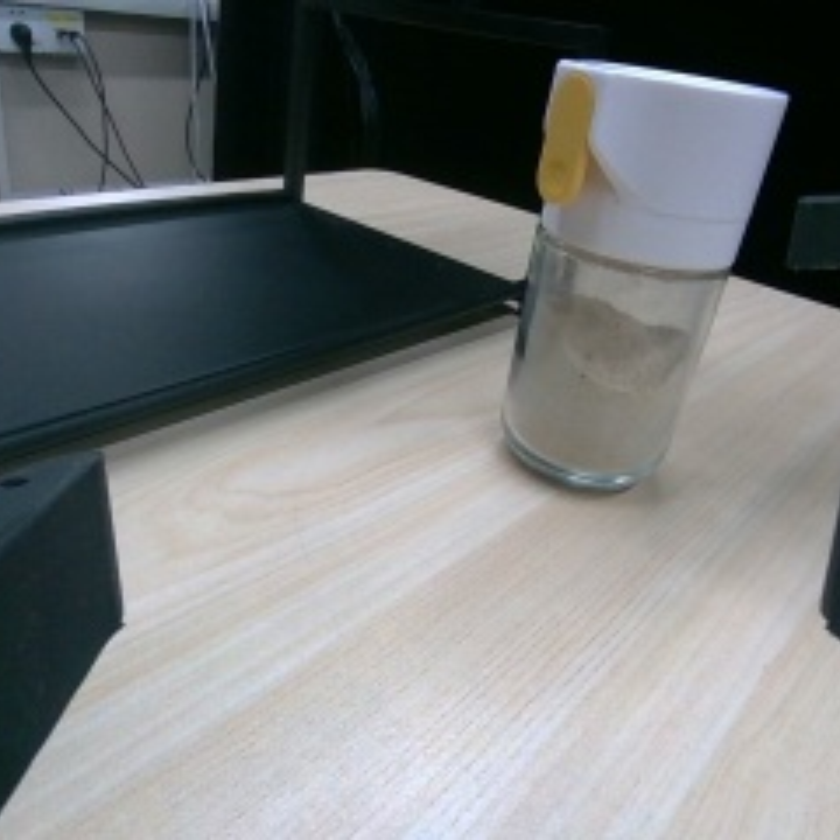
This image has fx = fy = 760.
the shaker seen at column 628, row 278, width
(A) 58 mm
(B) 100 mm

A

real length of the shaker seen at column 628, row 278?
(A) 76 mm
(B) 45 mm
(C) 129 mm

C

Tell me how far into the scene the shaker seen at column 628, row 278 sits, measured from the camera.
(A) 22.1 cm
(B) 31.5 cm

A

